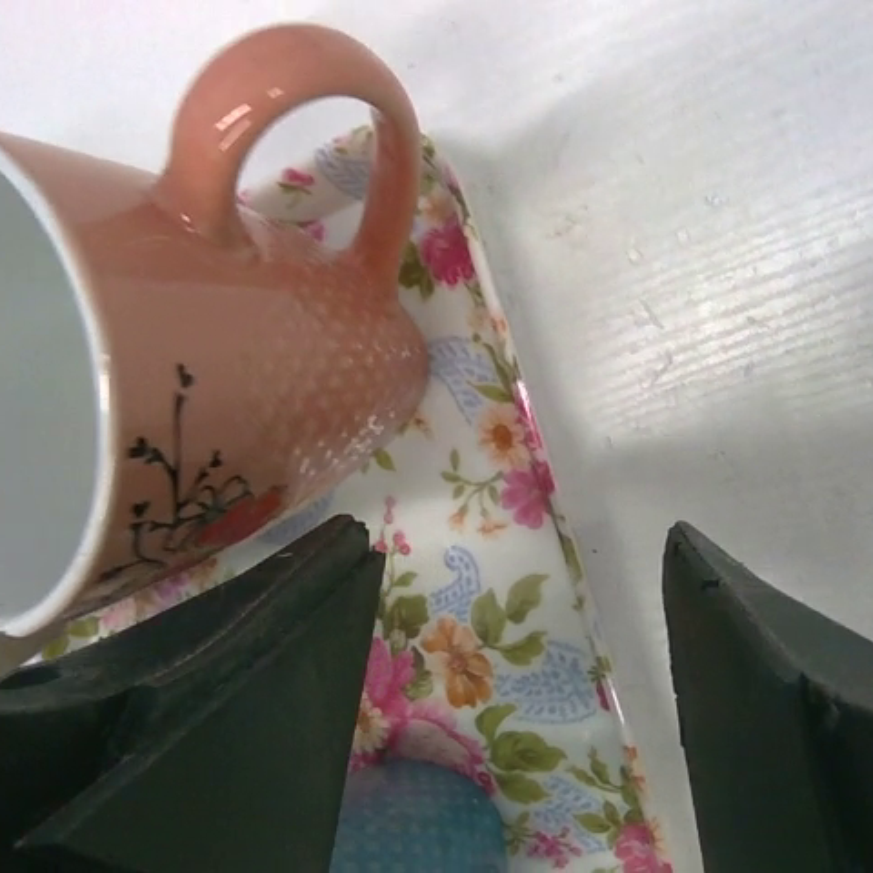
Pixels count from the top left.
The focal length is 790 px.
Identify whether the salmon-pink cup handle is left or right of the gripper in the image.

left

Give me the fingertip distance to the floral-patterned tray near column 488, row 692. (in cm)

~8.3 cm

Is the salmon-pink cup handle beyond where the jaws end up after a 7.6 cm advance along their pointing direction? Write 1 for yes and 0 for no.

0

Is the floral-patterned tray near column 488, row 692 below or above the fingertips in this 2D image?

below

